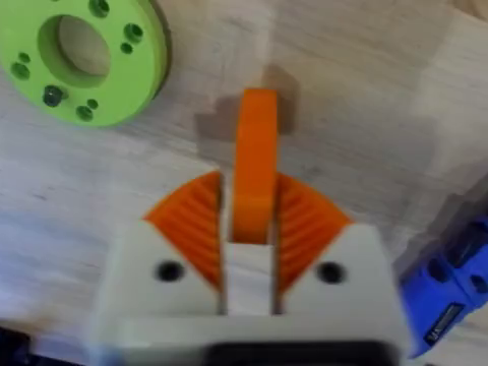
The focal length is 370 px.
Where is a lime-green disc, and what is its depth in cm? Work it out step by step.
Location: (89, 100)
Opposite edges: (1, 63), (165, 63)
Span in pixels = 165 - 1 = 164 px
Actual span ~ 8.9 cm
Depth = focal length * actual span / span in pixels = 370 * 8.9 / 164 = 20.1 cm
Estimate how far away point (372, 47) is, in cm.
20.8
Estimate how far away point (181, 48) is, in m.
0.21
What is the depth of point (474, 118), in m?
0.23
